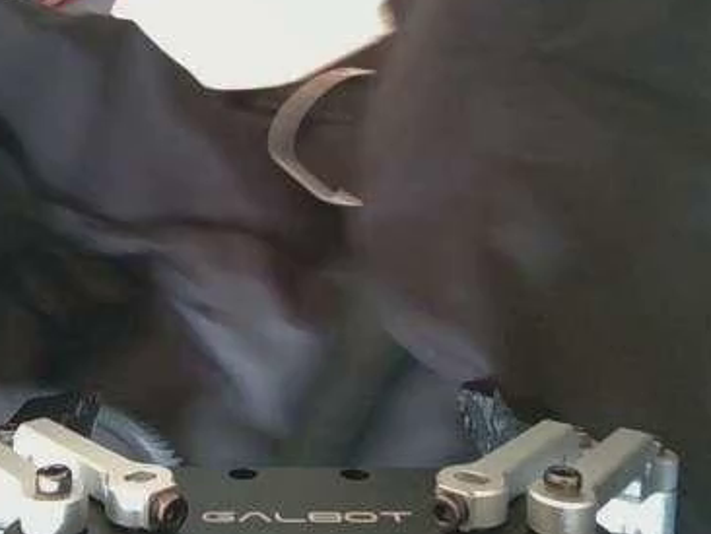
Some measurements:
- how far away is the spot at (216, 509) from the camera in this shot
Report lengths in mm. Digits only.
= 131
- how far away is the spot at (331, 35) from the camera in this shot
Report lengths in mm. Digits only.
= 419
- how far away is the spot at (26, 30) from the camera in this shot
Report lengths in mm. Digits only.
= 225
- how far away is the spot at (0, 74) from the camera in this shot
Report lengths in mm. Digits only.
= 220
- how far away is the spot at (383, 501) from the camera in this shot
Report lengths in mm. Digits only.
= 136
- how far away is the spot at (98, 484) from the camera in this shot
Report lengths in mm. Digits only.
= 135
